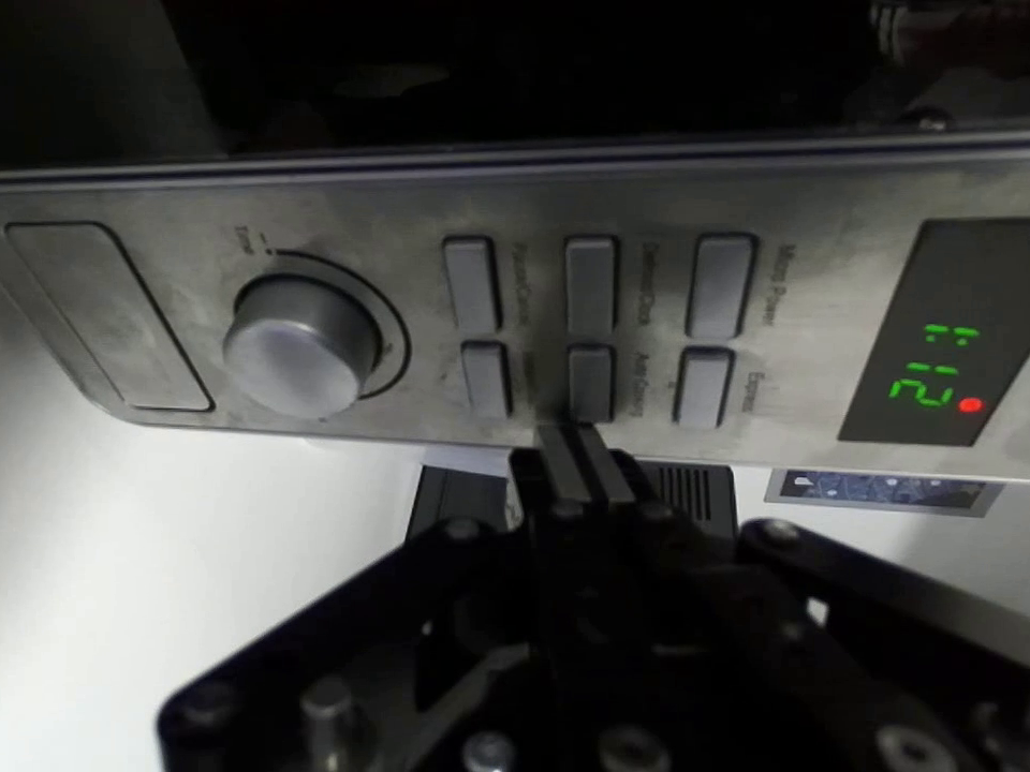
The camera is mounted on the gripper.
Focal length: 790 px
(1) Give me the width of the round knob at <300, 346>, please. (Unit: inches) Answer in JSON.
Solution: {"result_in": 1.1}
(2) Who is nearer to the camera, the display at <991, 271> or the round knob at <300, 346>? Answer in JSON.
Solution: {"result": "display"}
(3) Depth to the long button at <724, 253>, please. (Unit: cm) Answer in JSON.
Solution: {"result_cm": 12.6}
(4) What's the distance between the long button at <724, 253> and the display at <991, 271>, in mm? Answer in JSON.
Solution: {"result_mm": 39}
